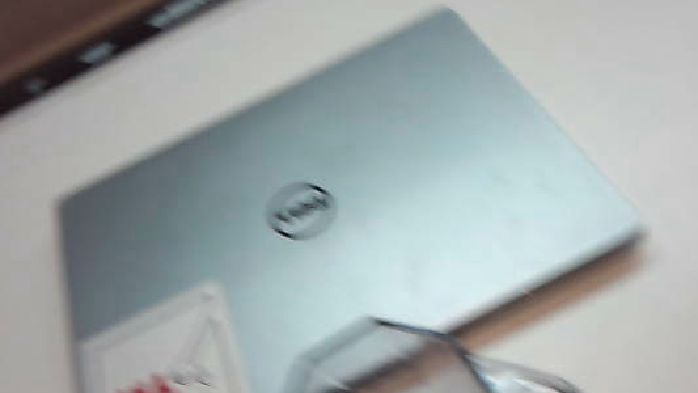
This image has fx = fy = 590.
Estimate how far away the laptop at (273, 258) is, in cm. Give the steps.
True size ≈ 31.7 cm
Endpoints: (76, 358), (550, 118)
Size in the image = √((550 - 76)² + (358 - 118)²) = 531 px
Distance from the camera = focal length × true size / size in the image = 590 × 31.7 / 531 = 35.2 cm
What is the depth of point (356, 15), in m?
0.49
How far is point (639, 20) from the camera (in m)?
0.41
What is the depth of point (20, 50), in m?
0.59
